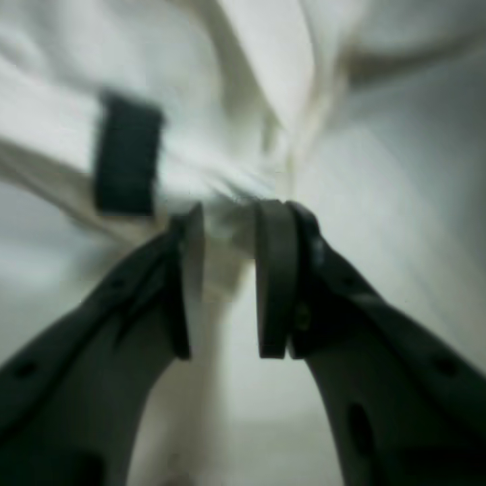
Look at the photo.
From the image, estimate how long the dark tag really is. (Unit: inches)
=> 1.5 inches
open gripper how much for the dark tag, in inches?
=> 0.8 inches
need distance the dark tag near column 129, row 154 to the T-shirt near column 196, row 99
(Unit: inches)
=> 1.2 inches
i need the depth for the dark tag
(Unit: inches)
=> 4.8 inches
